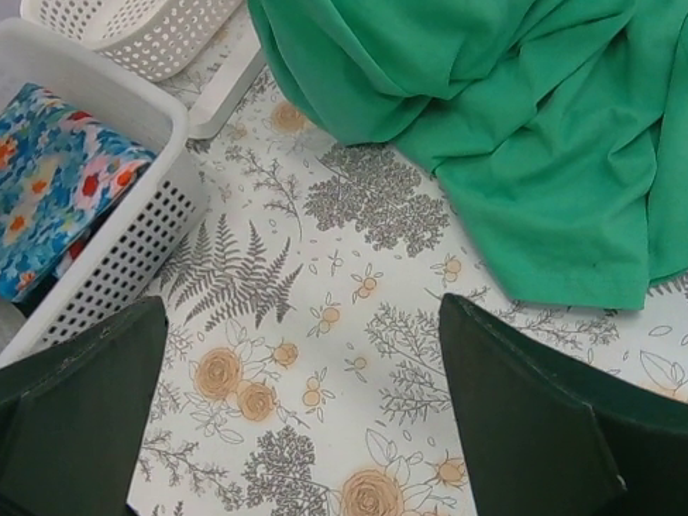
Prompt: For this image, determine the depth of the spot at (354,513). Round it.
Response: 35 centimeters.

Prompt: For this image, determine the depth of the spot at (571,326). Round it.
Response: 36 centimeters.

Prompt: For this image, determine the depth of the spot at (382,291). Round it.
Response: 41 centimeters.

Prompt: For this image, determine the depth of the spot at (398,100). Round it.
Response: 41 centimeters.

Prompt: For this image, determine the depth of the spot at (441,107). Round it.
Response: 43 centimeters.

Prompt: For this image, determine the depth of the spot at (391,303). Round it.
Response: 40 centimeters.

